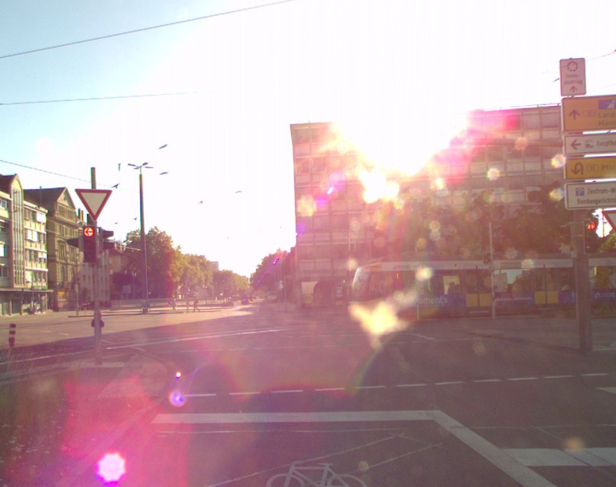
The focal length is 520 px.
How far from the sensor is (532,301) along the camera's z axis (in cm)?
2917

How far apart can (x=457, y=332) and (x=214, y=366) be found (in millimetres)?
10499

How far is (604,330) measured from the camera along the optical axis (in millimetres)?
18475

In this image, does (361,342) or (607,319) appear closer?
(361,342)

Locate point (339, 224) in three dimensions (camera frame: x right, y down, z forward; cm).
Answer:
(316, -189, 5600)

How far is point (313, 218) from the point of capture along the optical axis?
56.1 metres

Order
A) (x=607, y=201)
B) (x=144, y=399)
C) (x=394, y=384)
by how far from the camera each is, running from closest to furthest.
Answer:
(x=144, y=399), (x=394, y=384), (x=607, y=201)

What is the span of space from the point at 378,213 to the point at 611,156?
36677 mm

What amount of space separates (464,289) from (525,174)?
3301 cm

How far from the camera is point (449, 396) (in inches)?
302

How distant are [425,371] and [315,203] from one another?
153ft

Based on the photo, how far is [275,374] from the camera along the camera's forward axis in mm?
9805

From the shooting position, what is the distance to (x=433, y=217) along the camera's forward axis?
49.5 metres

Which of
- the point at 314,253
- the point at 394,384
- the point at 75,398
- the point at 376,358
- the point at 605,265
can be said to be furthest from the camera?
the point at 314,253

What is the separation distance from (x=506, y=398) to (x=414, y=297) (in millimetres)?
17625

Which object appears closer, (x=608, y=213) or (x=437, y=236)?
(x=608, y=213)

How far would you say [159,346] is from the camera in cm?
1549

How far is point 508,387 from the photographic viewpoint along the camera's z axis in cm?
836

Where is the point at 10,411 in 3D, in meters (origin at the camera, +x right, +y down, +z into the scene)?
(-3.08, 1.70, 4.95)

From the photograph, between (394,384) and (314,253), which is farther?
(314,253)

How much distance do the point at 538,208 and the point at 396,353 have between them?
4821cm

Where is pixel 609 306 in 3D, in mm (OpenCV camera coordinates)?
(14003, 3014, 25978)

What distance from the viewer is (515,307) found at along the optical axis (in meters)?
28.8
